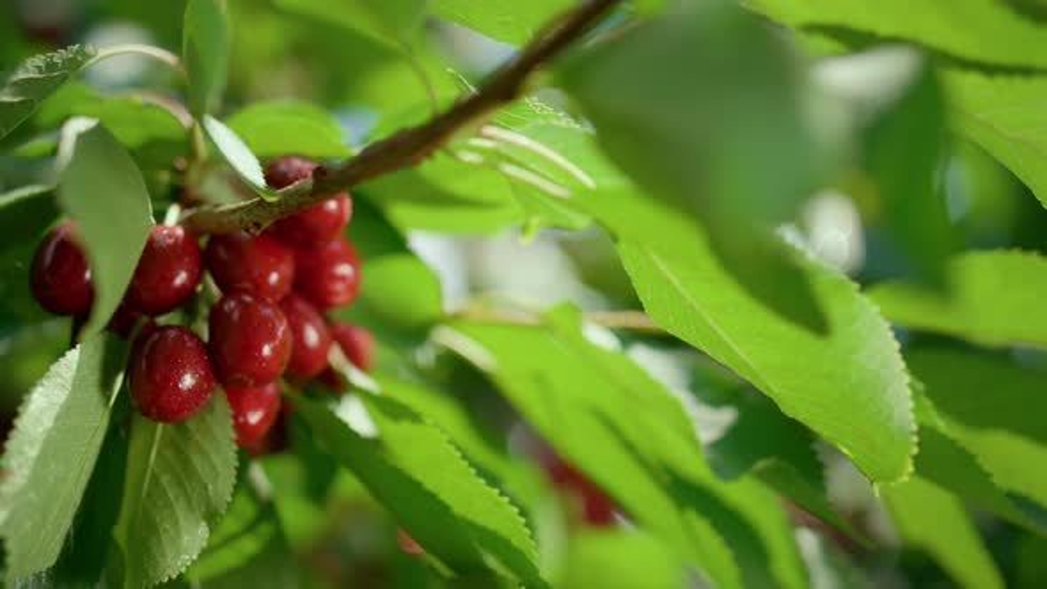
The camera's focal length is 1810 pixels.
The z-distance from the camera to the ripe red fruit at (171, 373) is 40.2 centimetres.
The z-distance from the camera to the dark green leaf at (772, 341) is 38.4 centimetres.
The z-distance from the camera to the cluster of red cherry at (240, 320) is 41.3 centimetres.
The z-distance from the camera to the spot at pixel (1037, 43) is 33.7 centimetres.
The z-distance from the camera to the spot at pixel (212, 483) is 41.2 centimetres.
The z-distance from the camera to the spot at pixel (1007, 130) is 38.4 centimetres.
